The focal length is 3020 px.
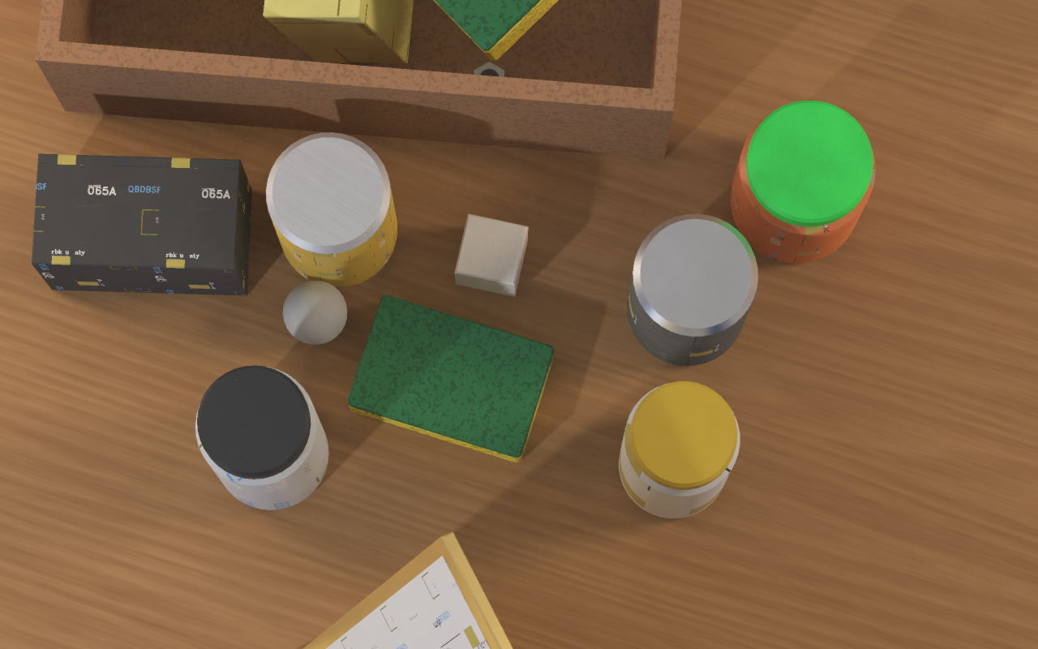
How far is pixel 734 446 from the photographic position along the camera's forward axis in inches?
68.40

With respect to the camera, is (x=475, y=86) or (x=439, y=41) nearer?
(x=475, y=86)

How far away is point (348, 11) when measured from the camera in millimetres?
1806

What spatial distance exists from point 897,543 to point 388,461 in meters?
0.32

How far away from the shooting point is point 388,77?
1791 millimetres

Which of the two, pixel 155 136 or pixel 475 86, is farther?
pixel 155 136

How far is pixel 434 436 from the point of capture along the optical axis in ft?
6.12

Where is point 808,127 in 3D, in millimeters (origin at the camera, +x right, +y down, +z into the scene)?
(172, -117, 1796)

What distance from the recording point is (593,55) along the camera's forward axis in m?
1.92

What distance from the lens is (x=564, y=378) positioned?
1880 millimetres

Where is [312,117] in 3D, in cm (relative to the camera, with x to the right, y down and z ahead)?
(-12.8, -12.9, 187.3)

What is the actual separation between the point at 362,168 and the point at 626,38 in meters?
0.22

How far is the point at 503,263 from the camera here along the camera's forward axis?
185.4cm

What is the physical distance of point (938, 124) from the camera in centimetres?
190.9

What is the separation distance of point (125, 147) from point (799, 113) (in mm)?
430

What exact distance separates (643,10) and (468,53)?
115 millimetres
